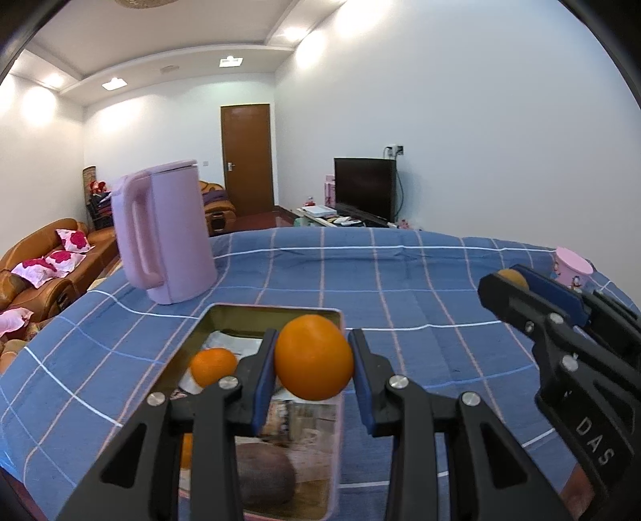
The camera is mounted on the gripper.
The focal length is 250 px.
> How wide is the orange located at <312, 353>, so I know how far to open the claw in centimeters? Tell me briefly.
Something like 3 cm.
> Distance from the orange located at <312, 353> to the blue checked cloth located at <406, 286> in centimeters? Tell me briefly.
Roughly 31 cm in a straight line.
> Which one is closer up, the blue checked cloth located at <406, 286> or the orange located at <312, 353>? Answer in a sentence.
The orange is closest.
